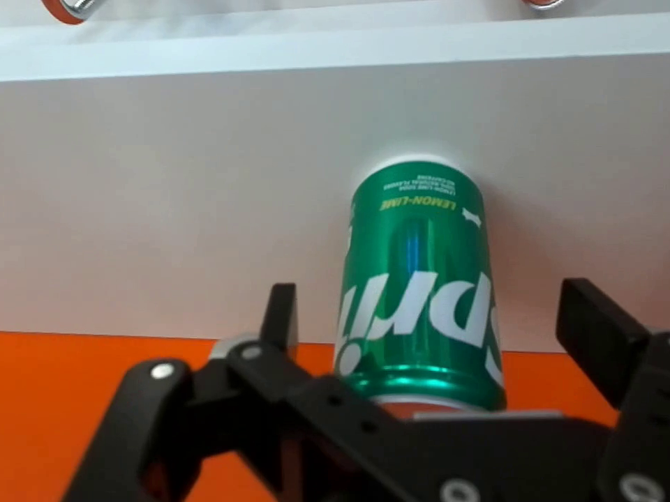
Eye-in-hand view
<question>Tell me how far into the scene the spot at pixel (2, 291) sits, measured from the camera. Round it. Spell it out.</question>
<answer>thirty-three centimetres</answer>
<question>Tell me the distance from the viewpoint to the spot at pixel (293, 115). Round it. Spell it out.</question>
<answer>twenty centimetres</answer>
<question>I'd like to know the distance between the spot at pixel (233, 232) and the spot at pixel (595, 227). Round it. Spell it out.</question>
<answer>seventeen centimetres</answer>
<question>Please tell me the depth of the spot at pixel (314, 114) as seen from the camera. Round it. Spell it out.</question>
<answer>twenty centimetres</answer>
